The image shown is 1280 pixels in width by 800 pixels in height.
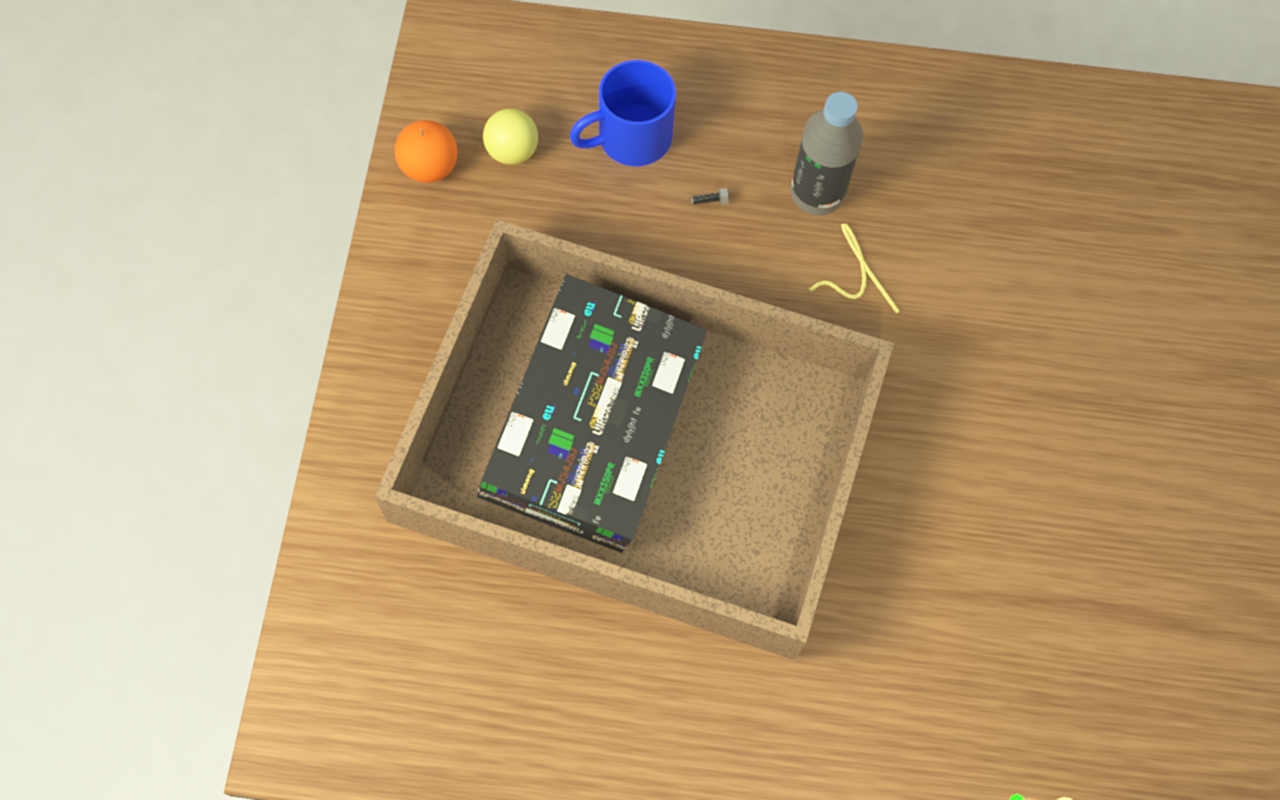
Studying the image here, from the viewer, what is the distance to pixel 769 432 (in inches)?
51.37

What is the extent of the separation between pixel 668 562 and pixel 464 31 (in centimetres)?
64.1

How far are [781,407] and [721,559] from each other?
0.17 meters

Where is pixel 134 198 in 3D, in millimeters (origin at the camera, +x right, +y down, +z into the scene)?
(-873, -348, 2321)

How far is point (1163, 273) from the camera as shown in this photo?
4.542ft

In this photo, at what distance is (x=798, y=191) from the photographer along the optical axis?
1.38m

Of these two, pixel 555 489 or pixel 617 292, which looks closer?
pixel 555 489

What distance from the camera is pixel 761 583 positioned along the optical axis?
1247 mm

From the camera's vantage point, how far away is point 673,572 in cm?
124.9

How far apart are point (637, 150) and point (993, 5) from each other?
1.40 m

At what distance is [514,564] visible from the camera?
1.25 m

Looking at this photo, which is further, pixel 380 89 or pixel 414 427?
pixel 380 89

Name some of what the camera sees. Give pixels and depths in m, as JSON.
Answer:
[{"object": "mug", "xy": [632, 102], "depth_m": 1.441}]

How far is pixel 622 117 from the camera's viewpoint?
143.8cm

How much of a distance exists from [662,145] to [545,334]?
278 mm

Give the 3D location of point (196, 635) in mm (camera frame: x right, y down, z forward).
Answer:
(-672, 357, 2036)

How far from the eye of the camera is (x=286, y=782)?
3.849 ft

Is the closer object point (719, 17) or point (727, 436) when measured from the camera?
point (727, 436)
